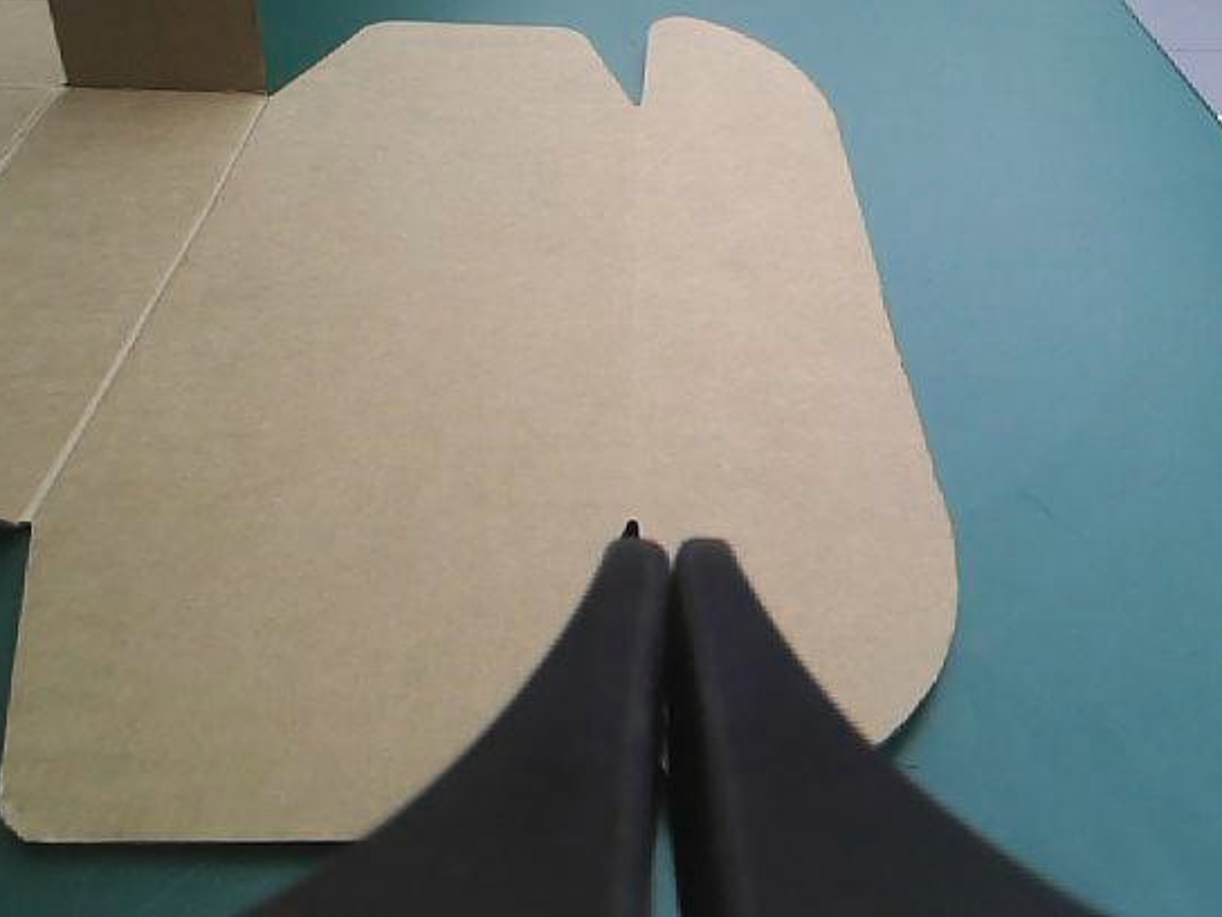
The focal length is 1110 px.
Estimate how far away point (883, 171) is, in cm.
51.9
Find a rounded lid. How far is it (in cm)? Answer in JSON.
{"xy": [477, 353], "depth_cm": 40.2}
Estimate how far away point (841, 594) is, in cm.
32.8
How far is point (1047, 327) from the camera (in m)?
0.43
